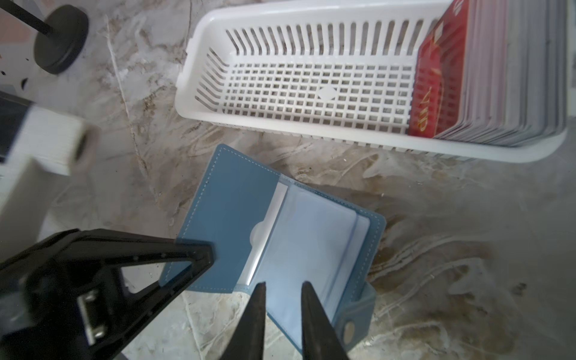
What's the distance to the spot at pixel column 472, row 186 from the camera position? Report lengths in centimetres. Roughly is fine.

The spot at pixel column 472, row 186 sits about 15 centimetres away.

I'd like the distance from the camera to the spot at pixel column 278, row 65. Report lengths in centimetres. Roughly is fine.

21 centimetres from the camera.

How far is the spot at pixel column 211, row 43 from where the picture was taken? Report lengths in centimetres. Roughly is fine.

It's about 21 centimetres away.

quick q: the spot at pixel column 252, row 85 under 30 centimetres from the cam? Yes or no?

yes

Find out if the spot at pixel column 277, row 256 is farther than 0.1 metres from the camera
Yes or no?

yes

